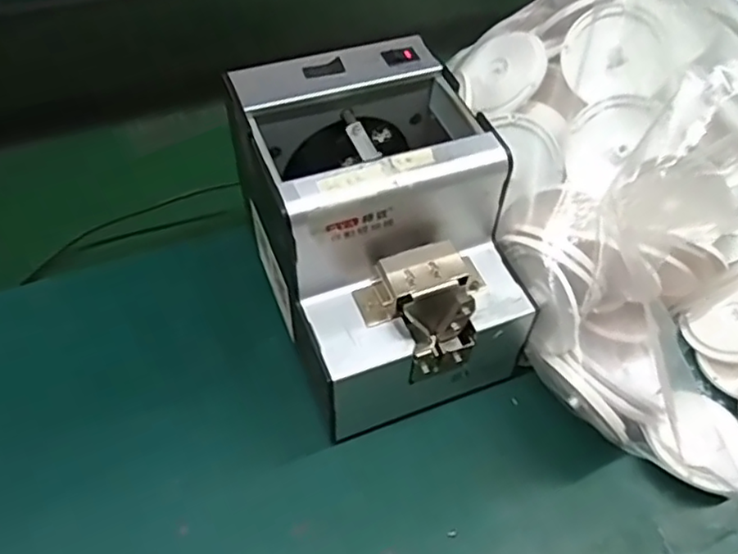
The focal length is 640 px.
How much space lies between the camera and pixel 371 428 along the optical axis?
0.386 metres

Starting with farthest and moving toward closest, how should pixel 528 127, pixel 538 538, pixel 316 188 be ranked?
pixel 528 127 → pixel 538 538 → pixel 316 188

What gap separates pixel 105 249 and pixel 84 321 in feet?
0.212

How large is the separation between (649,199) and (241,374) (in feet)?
0.901

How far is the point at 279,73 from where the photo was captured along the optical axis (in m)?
0.371

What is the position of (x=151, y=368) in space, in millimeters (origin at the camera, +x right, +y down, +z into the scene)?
(-146, 61, 437)

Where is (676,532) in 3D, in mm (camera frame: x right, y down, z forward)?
(175, 145, 359)

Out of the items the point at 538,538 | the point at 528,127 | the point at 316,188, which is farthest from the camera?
the point at 528,127

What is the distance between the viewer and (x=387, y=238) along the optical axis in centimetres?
36.9

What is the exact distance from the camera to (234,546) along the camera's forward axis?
361 millimetres

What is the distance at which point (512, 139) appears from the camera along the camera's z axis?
0.406 meters

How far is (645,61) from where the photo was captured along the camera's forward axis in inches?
15.91

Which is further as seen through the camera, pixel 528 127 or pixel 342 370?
pixel 528 127

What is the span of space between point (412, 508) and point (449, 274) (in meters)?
0.137

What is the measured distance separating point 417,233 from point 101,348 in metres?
0.238

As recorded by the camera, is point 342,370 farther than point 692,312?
No

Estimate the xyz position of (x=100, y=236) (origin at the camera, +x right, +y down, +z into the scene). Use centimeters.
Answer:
(-21.1, -3.2, 51.4)

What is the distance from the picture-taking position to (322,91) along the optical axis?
368 mm

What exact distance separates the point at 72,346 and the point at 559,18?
0.400 m

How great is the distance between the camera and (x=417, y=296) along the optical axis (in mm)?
336

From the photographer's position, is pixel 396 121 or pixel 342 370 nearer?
pixel 342 370

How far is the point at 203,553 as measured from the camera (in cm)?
36.0

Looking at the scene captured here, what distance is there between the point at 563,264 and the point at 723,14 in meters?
0.208
